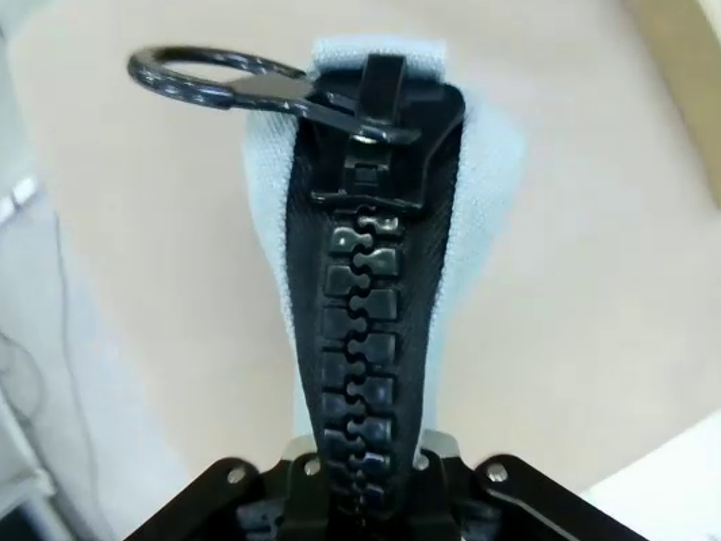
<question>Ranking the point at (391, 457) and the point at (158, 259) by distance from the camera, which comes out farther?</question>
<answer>point at (158, 259)</answer>
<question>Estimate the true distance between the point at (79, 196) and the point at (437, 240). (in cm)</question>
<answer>36.6</answer>
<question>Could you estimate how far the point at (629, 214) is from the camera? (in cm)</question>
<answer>32.6</answer>
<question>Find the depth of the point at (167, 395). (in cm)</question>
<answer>37.3</answer>
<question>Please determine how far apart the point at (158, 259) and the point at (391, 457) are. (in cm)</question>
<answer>31.4</answer>
